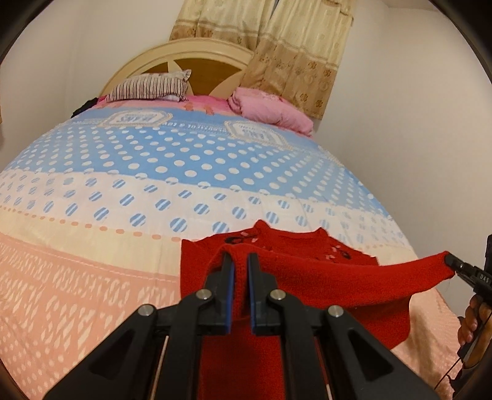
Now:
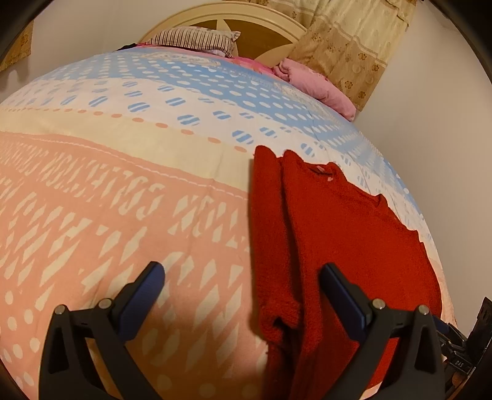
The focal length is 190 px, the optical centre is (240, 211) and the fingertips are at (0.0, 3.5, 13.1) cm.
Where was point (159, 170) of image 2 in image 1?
[124, 272]
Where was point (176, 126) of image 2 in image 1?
[130, 230]
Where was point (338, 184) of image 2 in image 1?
[264, 242]
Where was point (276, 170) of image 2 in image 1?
[196, 255]
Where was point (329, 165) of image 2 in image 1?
[256, 225]
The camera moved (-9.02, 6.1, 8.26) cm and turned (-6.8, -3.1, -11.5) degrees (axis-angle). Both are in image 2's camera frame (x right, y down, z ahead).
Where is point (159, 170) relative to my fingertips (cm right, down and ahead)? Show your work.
Match in image 1: (124, 272)
Lens distortion: too large to triangulate
Depth ≈ 14.8 cm
Right of the camera ≈ -6.9 cm
Down from the camera ≈ -3.4 cm
Offset = (right, down, depth) - fingertips = (-6.9, -3.4, 14.8) - (0.0, 3.5, 13.1) = (-6.9, -6.9, 1.7) cm
Between the fingers? no
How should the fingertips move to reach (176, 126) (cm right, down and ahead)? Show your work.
Match in image 1: (130, 230)
Lens distortion: too large to triangulate
Depth ≈ 19.6 cm
Right of the camera ≈ -7.4 cm
Down from the camera ≈ -9.8 cm
Offset = (right, down, depth) - fingertips = (-7.4, -9.8, 19.6) - (0.0, 3.5, 13.1) = (-7.4, -13.3, 6.5) cm
Between the fingers? no
